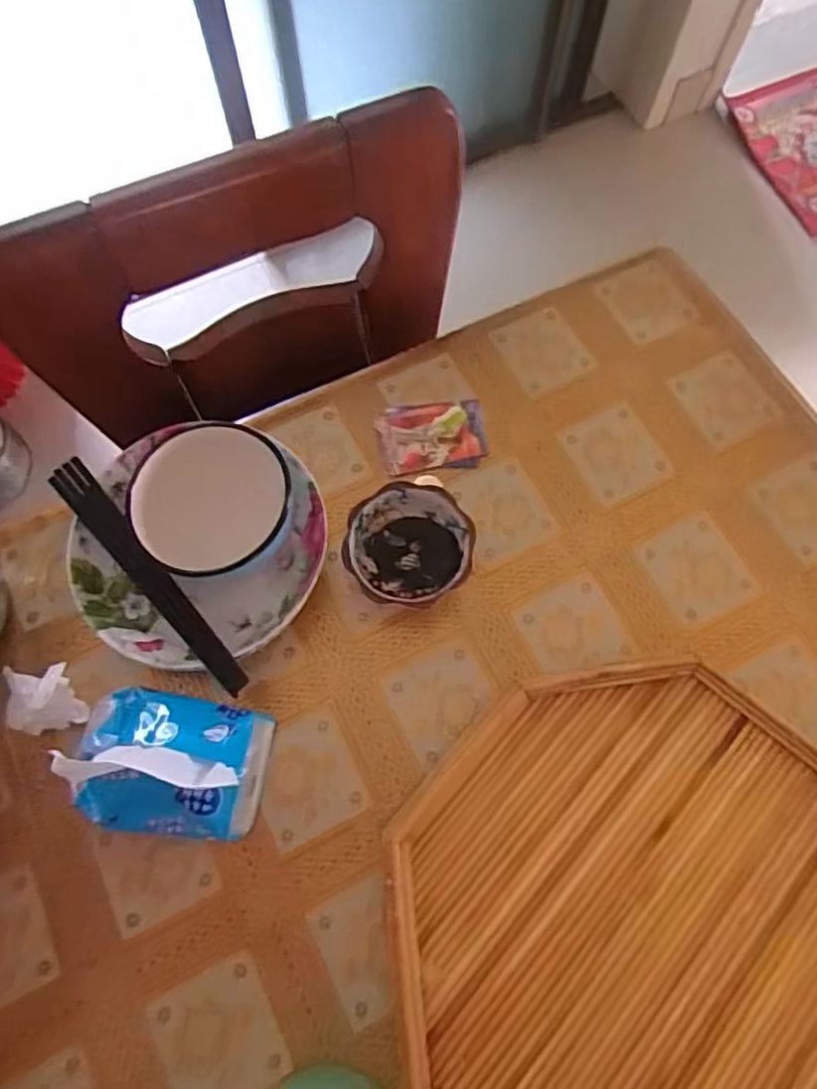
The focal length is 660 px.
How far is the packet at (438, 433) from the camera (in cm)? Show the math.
Edges: (380, 445), (483, 430)
Physical size ≈ 9.4 cm
Size in pixels = √((483 − 380)² + (445 − 430)²) = 104 px
Depth = focal length × physical size ÷ size in pixels = 660 × 9.4 ÷ 104 = 59.7 cm
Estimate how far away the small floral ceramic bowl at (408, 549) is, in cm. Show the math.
Edges: (342, 540), (475, 539)
Physical size ≈ 10.9 cm
Size in pixels = √((475 − 342)² + (540 − 539)²) = 133 px
Depth = focal length × physical size ÷ size in pixels = 660 × 10.9 ÷ 133 = 54.1 cm
